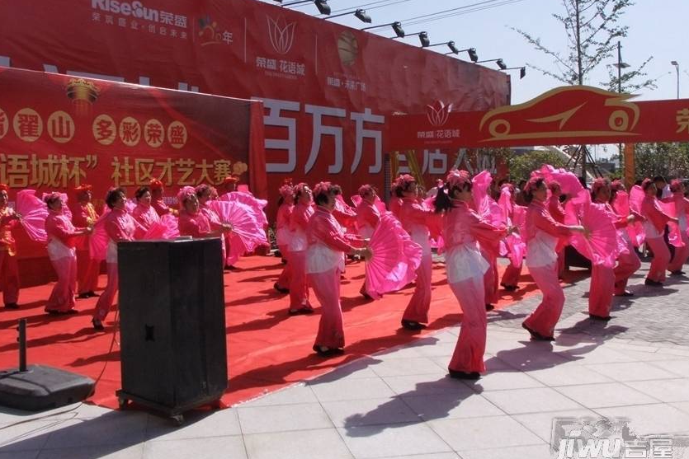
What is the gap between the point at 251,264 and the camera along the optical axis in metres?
12.3

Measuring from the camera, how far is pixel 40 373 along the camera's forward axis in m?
4.81

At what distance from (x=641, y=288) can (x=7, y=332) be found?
8175 millimetres

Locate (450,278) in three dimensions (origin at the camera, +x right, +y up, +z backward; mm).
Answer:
(815, -376, -5168)

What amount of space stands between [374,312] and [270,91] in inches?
307

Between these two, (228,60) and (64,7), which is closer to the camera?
(64,7)

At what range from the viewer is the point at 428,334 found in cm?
676

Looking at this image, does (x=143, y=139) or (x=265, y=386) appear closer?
(x=265, y=386)

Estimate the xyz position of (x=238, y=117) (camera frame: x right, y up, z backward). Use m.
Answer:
(-2.00, 2.11, -12.56)

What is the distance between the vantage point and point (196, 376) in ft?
13.9

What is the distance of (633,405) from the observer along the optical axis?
14.8 feet

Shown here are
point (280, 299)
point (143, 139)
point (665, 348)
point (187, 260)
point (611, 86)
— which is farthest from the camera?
point (611, 86)

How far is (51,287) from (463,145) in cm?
920

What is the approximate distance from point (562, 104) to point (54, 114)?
9.43 meters

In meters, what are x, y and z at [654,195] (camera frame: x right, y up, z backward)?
(4.40, 0.48, -9.51)

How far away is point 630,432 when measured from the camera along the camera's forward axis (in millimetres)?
4037

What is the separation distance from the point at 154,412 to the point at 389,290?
244 centimetres

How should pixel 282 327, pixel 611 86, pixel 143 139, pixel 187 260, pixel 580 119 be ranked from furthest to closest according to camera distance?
pixel 611 86 > pixel 580 119 > pixel 143 139 > pixel 282 327 > pixel 187 260

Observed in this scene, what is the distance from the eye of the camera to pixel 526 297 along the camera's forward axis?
886 centimetres

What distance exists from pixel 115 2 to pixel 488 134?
7987 millimetres

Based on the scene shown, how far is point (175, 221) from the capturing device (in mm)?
7210

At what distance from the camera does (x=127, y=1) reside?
1140 centimetres
